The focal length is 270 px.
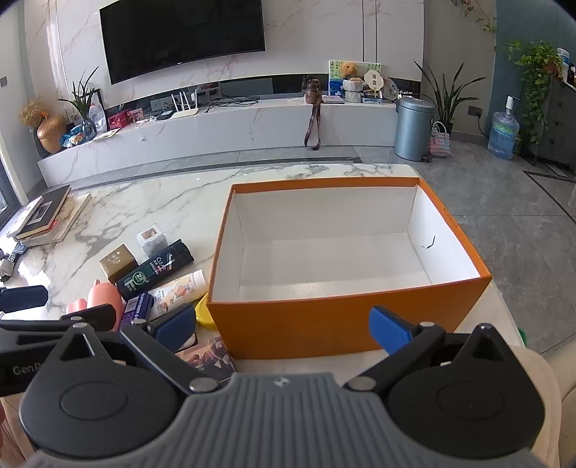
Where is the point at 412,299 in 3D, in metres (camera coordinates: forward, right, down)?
(0.229, 0.120, 0.054)

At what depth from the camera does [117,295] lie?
0.330 metres

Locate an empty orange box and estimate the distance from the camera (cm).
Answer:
(324,324), 24.4 cm

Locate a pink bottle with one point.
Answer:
(103, 299)

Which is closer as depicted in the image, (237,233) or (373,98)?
(237,233)

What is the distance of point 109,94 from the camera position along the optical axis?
5.170 feet

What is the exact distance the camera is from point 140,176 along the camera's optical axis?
1615 millimetres

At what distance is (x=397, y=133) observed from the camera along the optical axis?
1568 millimetres

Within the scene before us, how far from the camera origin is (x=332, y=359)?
0.947 ft

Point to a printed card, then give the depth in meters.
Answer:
(212, 355), 0.275 meters

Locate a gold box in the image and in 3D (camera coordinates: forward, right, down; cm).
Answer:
(118, 262), at (36.6, -26.2, 3.1)

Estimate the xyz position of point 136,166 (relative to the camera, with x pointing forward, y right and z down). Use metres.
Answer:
(1.762, -1.116, -0.575)

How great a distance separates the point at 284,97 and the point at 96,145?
4.927 ft

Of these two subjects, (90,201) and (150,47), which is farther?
(150,47)

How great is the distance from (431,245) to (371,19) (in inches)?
72.74

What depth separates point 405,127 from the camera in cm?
147.1

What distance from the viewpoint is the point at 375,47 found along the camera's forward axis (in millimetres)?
1449

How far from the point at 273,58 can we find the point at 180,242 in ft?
5.562

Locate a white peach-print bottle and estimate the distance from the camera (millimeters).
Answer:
[178, 288], 349 millimeters

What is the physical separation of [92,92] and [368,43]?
83.38 inches

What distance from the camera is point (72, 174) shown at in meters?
1.758

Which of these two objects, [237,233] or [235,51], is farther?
[235,51]

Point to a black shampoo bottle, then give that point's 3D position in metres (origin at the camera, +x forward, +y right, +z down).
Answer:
[155, 268], at (0.375, -0.196, 0.040)
